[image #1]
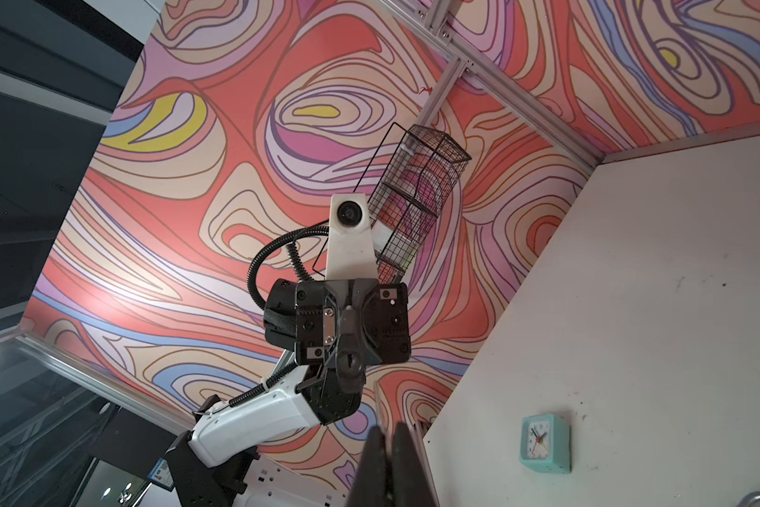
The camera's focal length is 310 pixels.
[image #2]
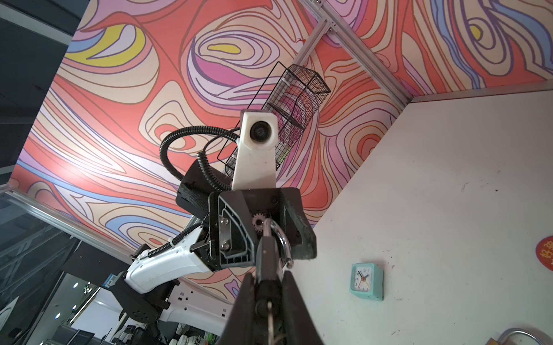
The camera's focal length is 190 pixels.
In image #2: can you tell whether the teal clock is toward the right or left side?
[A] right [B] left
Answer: [A]
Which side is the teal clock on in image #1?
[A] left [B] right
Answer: [B]
